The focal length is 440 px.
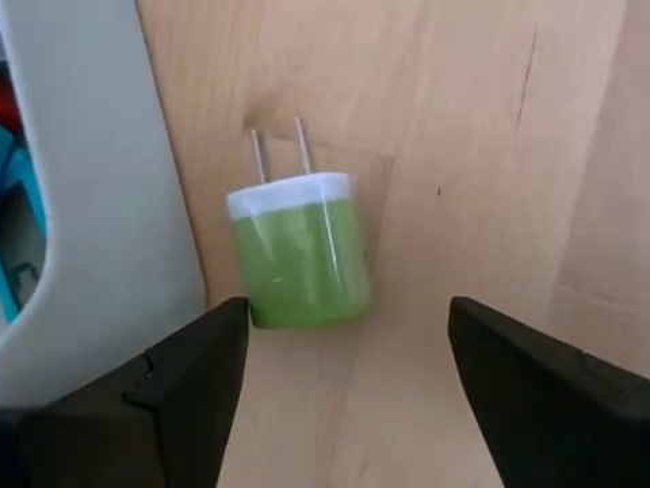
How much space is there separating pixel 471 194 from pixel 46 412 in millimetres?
103

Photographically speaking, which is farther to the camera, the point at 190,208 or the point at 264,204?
the point at 190,208

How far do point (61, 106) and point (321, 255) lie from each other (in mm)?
67

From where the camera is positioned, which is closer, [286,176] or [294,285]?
[294,285]

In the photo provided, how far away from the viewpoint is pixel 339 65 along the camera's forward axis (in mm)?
122

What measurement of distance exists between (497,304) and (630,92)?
0.06m

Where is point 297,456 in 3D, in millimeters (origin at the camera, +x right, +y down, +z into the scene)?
(-8, 64, 132)

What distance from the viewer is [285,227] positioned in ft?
0.34

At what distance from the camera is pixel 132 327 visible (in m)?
0.10

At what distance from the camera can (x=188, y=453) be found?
0.226ft

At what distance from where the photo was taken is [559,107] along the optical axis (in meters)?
0.11

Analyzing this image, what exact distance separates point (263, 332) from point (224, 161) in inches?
2.08

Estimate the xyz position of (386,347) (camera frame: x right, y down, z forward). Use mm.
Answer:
(17, 29, 123)

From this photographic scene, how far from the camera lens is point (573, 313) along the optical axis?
110mm

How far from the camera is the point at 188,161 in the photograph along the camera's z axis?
0.14 metres

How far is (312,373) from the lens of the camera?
0.423 ft

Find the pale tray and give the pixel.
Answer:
(99, 204)
